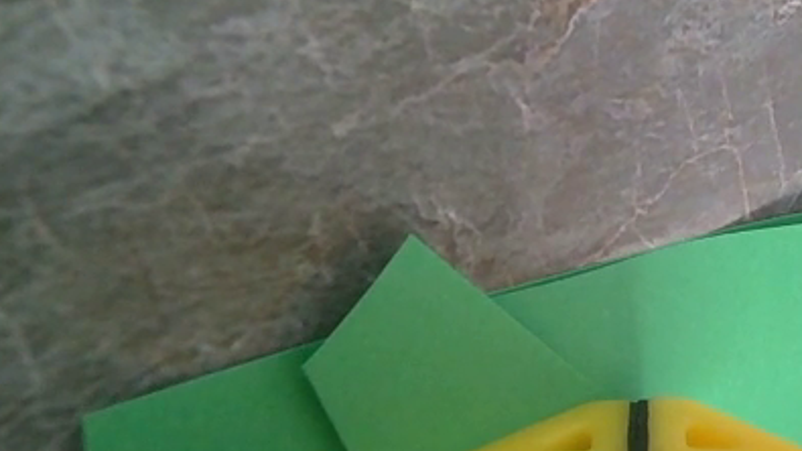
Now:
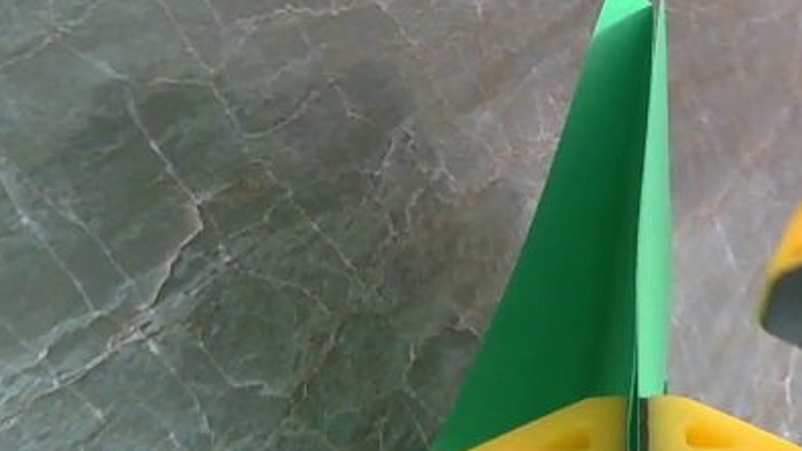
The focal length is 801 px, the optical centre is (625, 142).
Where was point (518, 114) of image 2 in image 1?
out of view
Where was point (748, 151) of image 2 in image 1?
out of view
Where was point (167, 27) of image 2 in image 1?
[735, 191]
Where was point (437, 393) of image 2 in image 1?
out of view
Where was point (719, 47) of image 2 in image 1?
out of view
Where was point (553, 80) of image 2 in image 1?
out of view
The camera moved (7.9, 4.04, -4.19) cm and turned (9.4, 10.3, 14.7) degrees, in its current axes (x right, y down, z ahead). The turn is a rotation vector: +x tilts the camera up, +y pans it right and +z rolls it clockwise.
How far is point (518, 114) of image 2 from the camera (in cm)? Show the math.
Match in image 1: out of view, so can't triangulate
Depth by eye ≈ 21.2 cm
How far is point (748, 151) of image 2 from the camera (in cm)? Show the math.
Match in image 1: out of view, so can't triangulate
Depth by eye ≈ 32.1 cm
